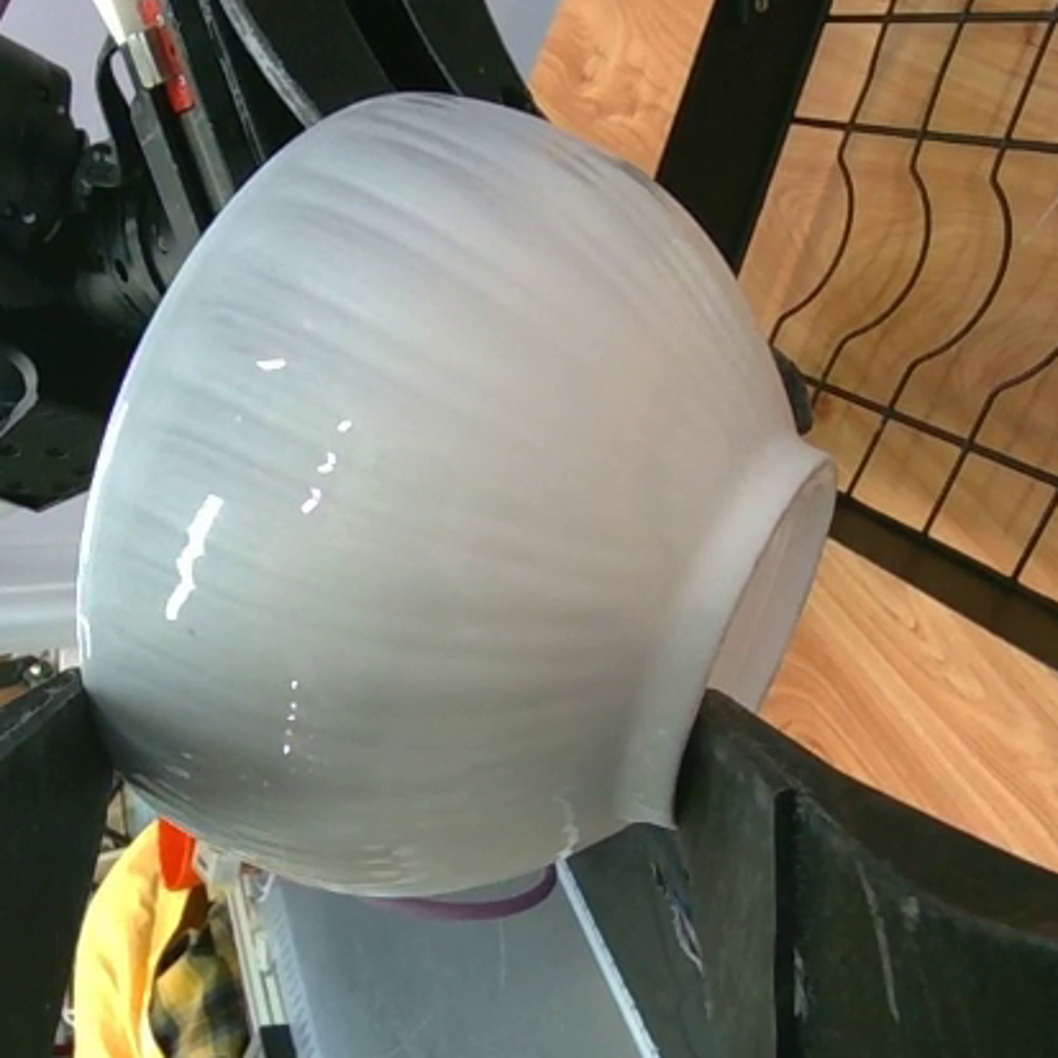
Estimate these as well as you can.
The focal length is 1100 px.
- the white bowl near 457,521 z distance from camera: 11.9 cm.
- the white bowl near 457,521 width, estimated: 9.3 cm.
